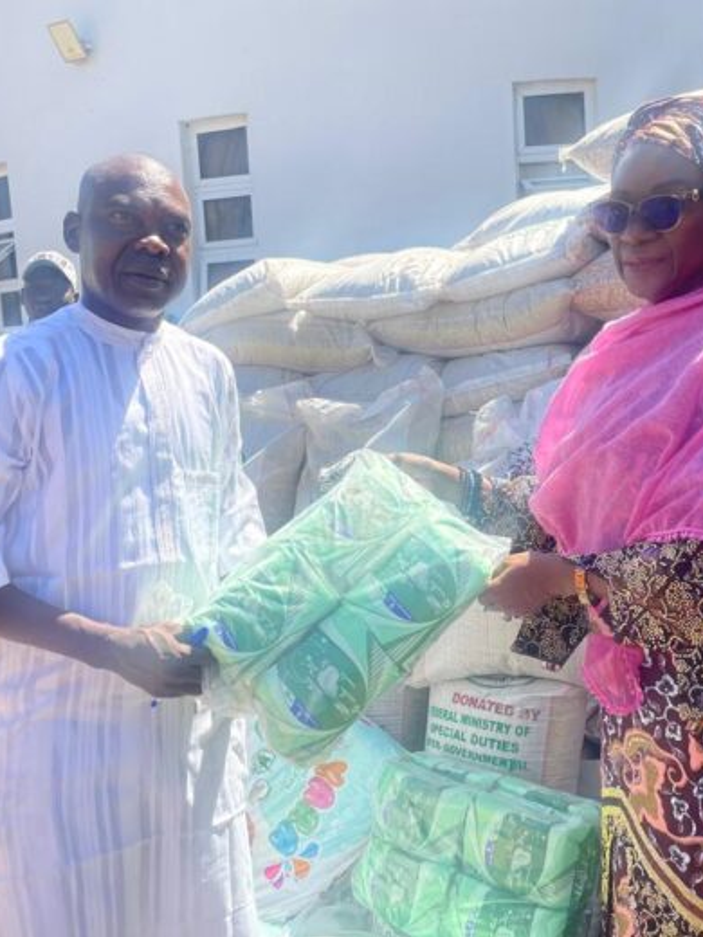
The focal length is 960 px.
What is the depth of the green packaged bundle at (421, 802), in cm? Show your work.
Opposite edges: (433, 756), (412, 854)
Physical span ≈ 25.2 cm
Span in pixels = √((433 − 412)² + (854 − 756)²) = 100 px
Depth = focal length × physical span ÷ span in pixels = 960 × 25.2 ÷ 100 = 241.9 cm
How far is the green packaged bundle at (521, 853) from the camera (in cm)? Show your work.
Opposite edges: (462, 846), (600, 846)
Physical span ≈ 31.7 cm
Span in pixels = 600 − 462 = 138 px
Depth = focal length × physical span ÷ span in pixels = 960 × 31.7 ÷ 138 = 220.5 cm
